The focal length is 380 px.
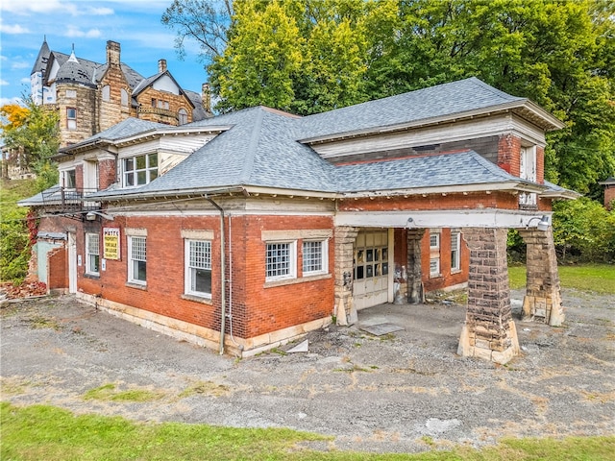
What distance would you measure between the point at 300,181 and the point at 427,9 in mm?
23873

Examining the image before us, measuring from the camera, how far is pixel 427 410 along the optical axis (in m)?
7.05

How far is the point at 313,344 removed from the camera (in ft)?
35.1

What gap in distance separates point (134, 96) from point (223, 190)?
3873cm

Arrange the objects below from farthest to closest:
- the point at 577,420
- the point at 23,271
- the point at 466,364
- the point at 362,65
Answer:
the point at 362,65 > the point at 23,271 > the point at 466,364 > the point at 577,420

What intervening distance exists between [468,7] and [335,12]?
10.8m

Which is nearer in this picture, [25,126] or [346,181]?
[346,181]

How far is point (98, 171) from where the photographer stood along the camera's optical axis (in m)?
16.0

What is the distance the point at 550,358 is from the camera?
32.0 ft

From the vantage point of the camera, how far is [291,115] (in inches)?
682

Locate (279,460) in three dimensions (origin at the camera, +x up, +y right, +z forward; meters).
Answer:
(-3.33, -0.41, 5.46)

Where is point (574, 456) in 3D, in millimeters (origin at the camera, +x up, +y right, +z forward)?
(-3357, 3956, 5605)

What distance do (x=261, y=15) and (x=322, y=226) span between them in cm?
2215

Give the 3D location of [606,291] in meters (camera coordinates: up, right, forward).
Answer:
(-3.03, 14.88, 18.78)

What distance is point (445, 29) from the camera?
26750mm

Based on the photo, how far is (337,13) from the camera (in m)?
32.0

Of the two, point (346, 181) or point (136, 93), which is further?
point (136, 93)

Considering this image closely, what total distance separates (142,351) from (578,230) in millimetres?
28387

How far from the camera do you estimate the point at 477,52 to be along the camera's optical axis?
1088 inches

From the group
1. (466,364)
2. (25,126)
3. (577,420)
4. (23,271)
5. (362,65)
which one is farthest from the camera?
(25,126)

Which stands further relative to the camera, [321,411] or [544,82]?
[544,82]

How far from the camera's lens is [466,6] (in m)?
26.1

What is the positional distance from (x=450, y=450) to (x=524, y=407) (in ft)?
7.92
